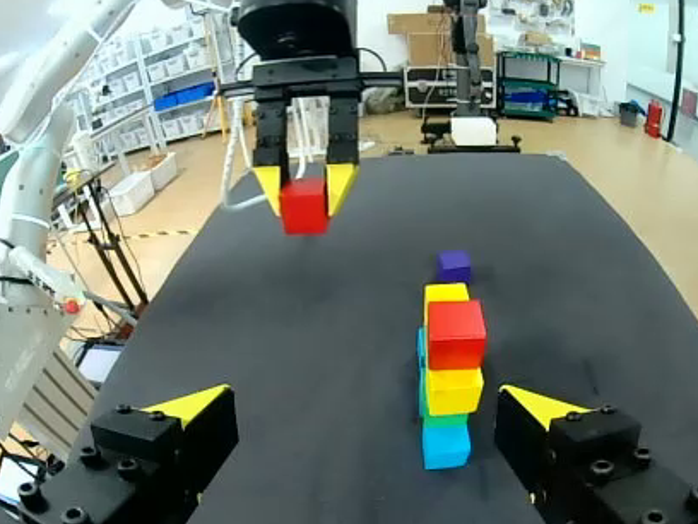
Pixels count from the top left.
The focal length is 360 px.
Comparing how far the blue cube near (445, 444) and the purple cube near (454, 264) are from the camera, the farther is the purple cube.
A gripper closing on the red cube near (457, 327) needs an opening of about 3 centimeters.
